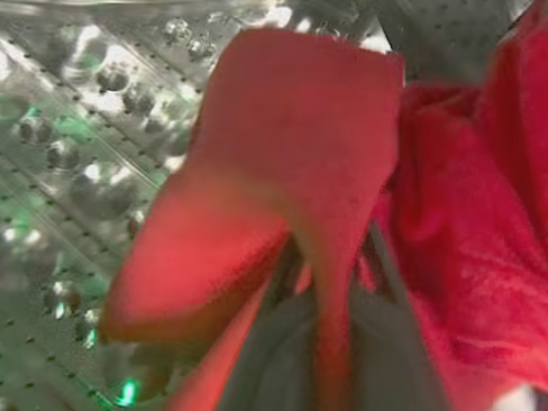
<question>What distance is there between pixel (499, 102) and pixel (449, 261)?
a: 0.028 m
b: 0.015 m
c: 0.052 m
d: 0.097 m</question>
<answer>c</answer>
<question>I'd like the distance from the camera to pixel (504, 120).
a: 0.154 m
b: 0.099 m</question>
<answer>a</answer>
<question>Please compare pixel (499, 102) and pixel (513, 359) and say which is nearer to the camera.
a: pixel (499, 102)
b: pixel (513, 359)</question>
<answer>b</answer>
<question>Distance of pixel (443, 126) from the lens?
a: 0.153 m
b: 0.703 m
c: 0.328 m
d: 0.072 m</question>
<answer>a</answer>
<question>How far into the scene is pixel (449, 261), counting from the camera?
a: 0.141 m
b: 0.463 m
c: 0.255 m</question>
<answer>a</answer>
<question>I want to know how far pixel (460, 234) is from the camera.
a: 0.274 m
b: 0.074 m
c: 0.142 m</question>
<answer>c</answer>
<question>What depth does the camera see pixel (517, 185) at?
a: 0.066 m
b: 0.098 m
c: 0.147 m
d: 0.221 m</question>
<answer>c</answer>
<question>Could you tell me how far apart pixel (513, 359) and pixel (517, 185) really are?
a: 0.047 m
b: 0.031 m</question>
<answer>a</answer>
